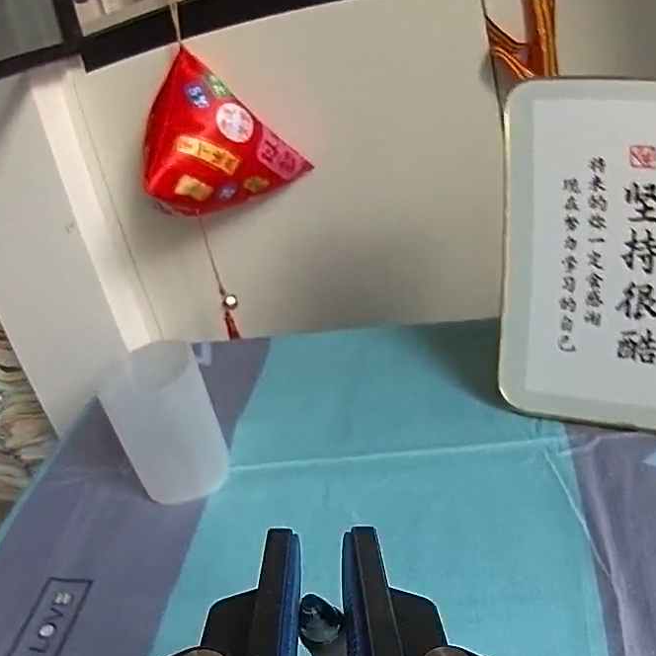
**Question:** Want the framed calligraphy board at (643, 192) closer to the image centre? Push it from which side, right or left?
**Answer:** right

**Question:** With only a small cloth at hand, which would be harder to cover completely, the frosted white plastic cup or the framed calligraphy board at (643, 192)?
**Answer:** the framed calligraphy board

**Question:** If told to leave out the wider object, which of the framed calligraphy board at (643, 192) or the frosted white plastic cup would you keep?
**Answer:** the frosted white plastic cup

